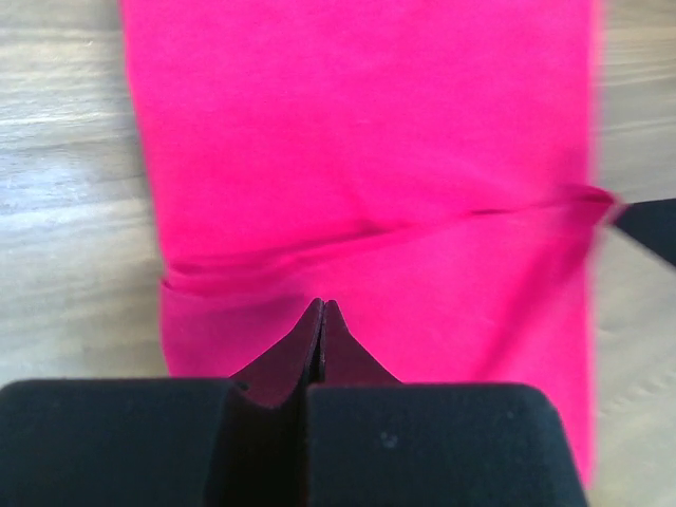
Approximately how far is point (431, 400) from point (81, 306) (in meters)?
0.153

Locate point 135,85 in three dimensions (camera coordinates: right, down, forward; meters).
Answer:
(-0.069, -0.058, 0.138)

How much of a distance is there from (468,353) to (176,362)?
14.5 cm

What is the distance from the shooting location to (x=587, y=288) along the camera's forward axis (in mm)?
253

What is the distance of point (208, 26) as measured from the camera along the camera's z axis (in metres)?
0.143

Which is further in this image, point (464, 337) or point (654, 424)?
point (654, 424)

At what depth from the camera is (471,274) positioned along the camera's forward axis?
0.212 metres

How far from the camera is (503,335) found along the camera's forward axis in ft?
0.748

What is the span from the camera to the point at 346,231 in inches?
7.06

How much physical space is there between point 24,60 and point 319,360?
13.2cm

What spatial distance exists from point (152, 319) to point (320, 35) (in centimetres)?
12.8

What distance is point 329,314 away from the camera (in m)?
0.127

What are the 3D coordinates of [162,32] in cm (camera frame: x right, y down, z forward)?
(-6.0, -7.6, 13.8)

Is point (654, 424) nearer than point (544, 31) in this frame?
No

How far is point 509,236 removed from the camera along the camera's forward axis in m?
0.219

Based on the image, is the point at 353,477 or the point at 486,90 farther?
the point at 486,90

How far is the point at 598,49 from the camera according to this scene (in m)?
0.227

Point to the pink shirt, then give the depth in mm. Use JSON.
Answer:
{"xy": [371, 137], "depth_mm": 176}
